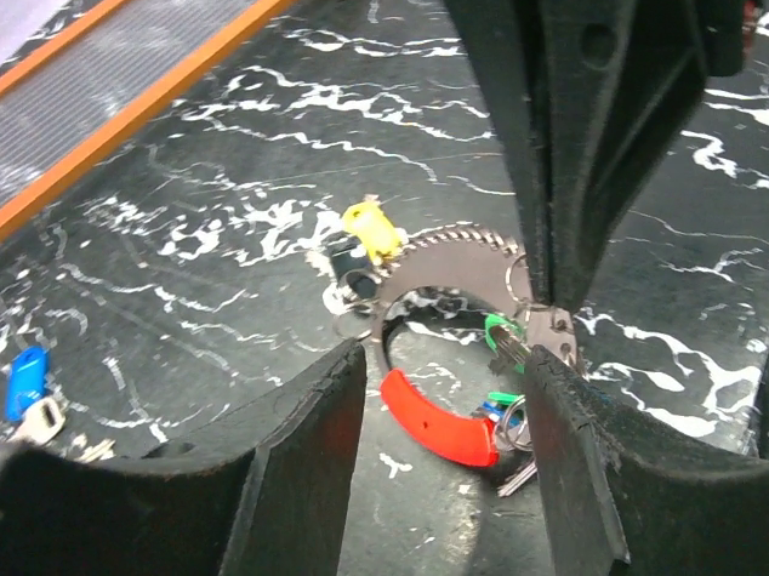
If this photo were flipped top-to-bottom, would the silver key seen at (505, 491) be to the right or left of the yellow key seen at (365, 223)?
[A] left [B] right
[B] right

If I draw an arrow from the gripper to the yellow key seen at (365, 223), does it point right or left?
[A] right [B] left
[B] left

